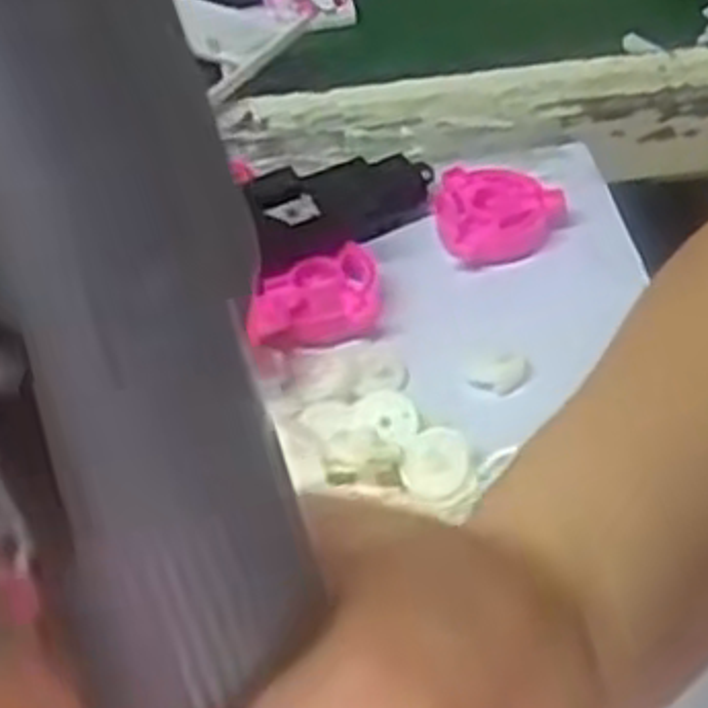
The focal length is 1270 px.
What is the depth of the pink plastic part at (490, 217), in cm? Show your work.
Edge pixels: (430, 215), (567, 215)
Actual span ≈ 5.9 cm
Span in pixels = 567 - 430 = 137 px
Depth = focal length * actual span / span in pixels = 1270 * 5.9 / 137 = 54.7 cm
